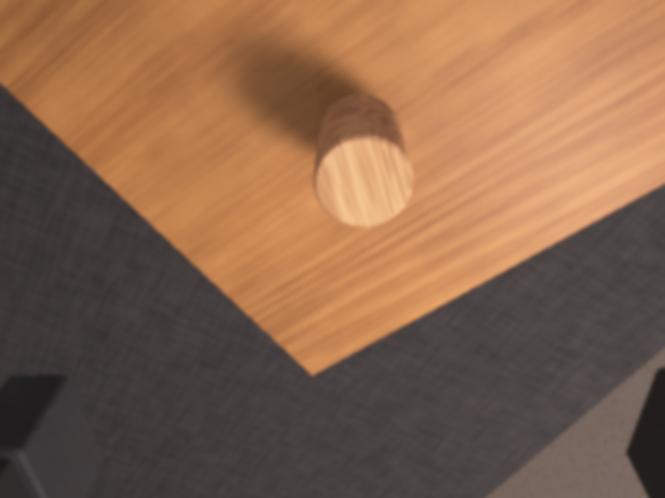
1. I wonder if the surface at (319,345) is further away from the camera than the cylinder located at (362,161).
Yes
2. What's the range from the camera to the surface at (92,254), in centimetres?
I'd estimate 28.5 centimetres.
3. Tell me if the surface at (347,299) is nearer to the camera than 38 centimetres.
Yes
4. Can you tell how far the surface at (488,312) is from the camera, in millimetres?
Approximately 299 millimetres.
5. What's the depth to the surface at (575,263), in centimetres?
Depth: 28.0 centimetres.
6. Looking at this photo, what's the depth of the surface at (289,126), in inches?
The depth is 9.5 inches.
